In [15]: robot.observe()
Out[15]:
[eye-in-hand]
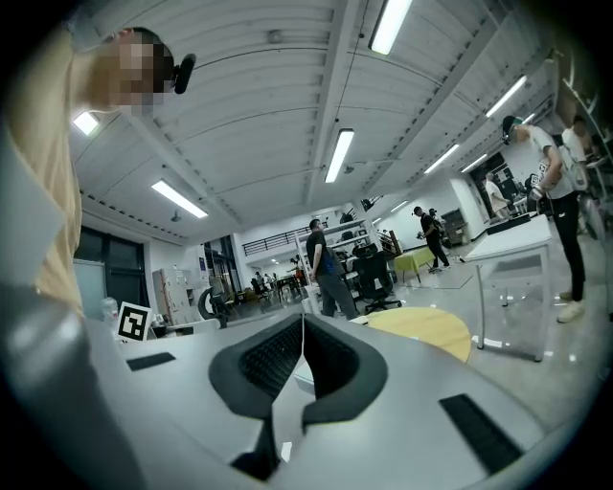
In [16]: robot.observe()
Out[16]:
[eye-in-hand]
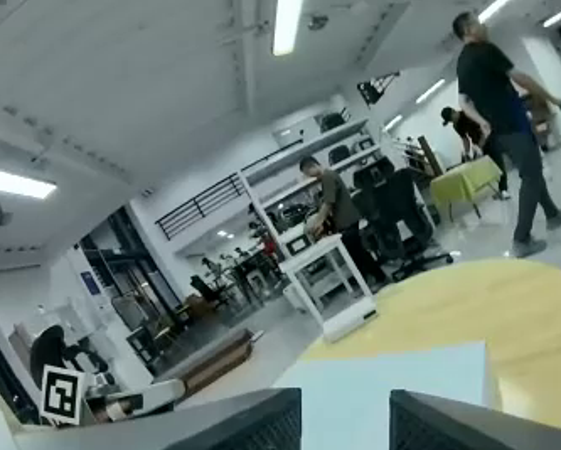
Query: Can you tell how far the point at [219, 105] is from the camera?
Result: 3.39 m.
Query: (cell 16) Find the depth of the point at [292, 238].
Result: 2.53 m.
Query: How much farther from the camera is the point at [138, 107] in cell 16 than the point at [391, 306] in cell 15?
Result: 0.46 m.
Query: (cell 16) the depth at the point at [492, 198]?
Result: 2.97 m.
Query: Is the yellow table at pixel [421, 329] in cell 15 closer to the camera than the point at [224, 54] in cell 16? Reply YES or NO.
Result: YES.
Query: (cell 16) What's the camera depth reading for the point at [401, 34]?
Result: 3.14 m.
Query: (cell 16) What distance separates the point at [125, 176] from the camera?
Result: 3.50 m.
